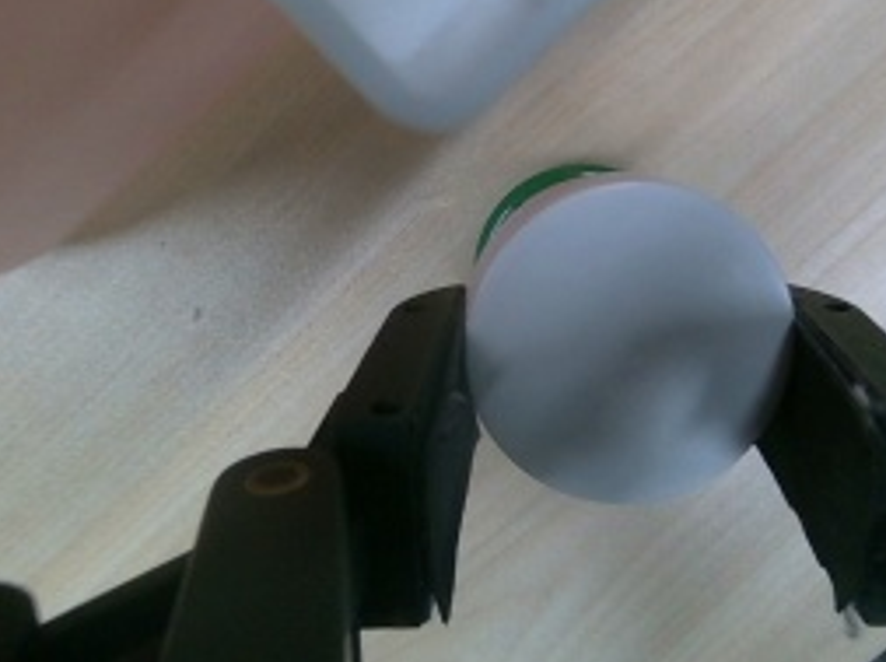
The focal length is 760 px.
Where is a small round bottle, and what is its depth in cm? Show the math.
Location: (628, 338)
Edges: (467, 303), (784, 376)
Size in pixels = sqrt((784 - 467)^2 + (376 - 303)^2) = 325 px
Real size: about 4.0 cm
Depth = focal length * real size / size in pixels = 760 * 4.0 / 325 = 9.4 cm
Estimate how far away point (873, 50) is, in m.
0.148
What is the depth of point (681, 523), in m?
0.167
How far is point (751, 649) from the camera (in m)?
0.176
